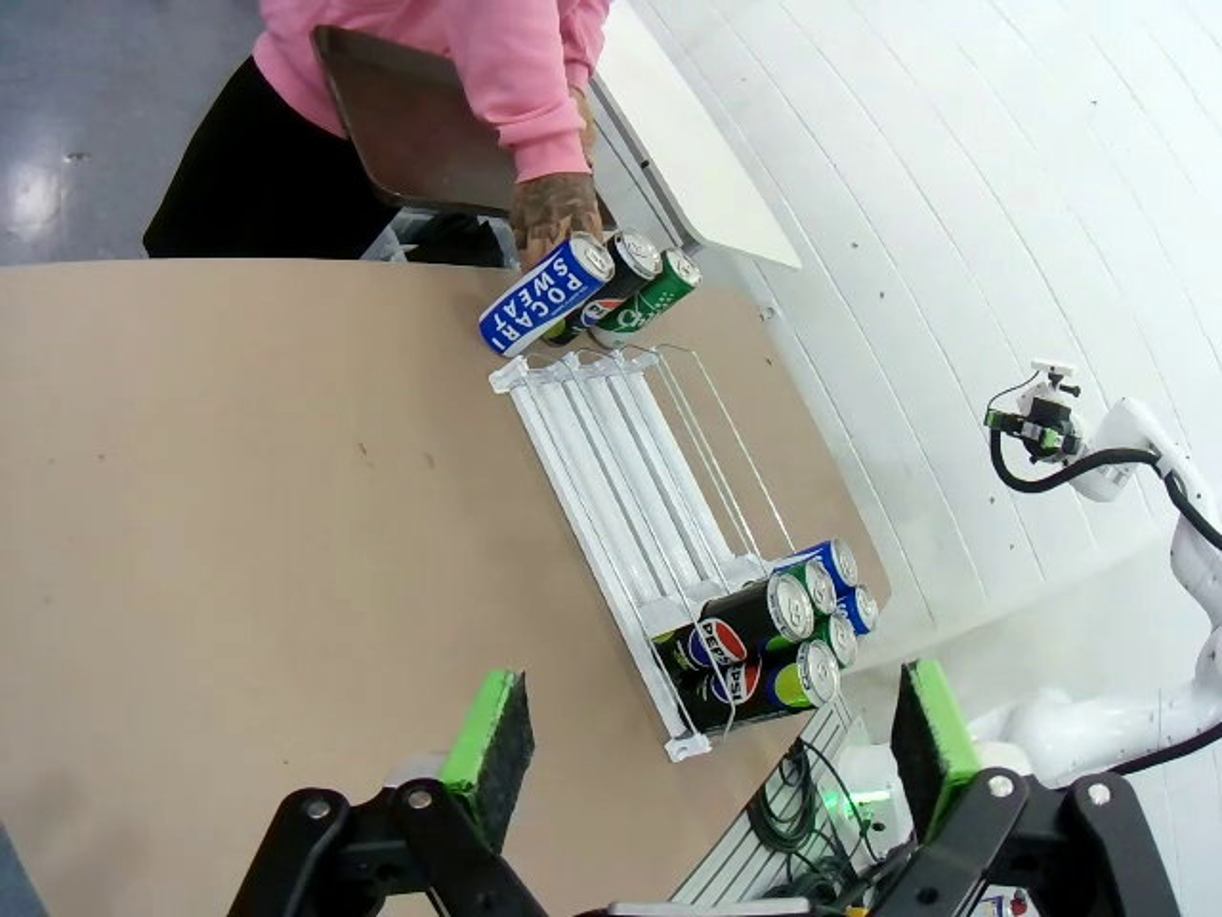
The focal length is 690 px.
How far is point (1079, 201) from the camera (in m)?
1.515
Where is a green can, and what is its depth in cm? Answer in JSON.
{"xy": [676, 281], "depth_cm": 68.0}
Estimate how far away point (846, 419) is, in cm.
205.8
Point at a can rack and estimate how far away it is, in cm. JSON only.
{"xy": [659, 554], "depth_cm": 66.1}
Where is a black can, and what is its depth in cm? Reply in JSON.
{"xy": [638, 258], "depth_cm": 61.7}
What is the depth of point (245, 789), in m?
0.316
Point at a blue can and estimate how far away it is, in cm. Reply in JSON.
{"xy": [579, 266], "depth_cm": 55.0}
